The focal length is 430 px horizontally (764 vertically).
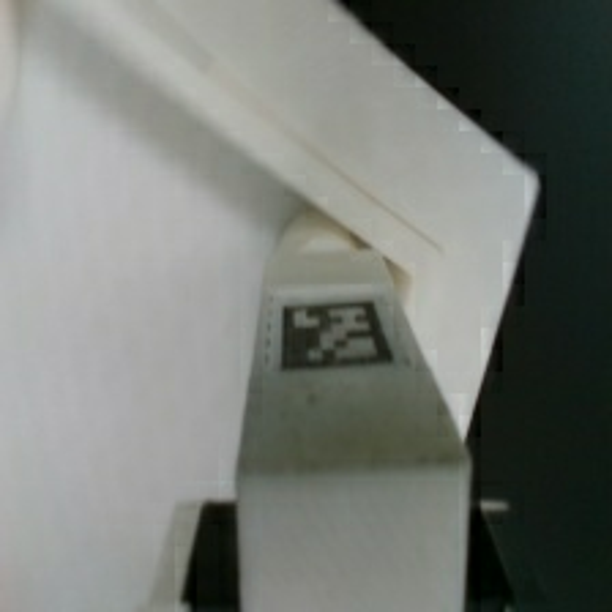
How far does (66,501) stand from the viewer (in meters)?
0.149

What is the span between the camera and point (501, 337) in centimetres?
15.2

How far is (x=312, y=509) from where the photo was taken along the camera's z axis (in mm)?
60

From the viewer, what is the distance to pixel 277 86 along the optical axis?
0.108 m

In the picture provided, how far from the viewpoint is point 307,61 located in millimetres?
108

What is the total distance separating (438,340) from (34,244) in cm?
12.4

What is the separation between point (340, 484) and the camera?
0.196ft

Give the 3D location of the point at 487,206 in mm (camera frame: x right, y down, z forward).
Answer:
(48, -14, 117)

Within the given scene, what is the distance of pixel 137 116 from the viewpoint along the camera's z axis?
0.131 meters

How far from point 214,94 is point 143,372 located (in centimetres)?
6.4

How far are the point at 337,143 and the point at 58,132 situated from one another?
0.279 ft

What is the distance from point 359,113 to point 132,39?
0.056 meters

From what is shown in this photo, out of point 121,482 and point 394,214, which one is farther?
point 121,482

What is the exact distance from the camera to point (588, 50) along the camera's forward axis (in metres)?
0.140

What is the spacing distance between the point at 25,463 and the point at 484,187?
15.3 centimetres

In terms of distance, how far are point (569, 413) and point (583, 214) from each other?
42mm

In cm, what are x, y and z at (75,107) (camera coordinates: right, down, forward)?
(-7.0, -3.3, 13.0)

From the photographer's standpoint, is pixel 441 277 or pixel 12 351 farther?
pixel 12 351

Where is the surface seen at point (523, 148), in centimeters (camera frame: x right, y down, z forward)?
(7.0, -2.8, 14.3)

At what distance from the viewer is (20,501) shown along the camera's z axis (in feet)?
0.484

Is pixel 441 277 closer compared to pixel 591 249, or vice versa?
pixel 441 277
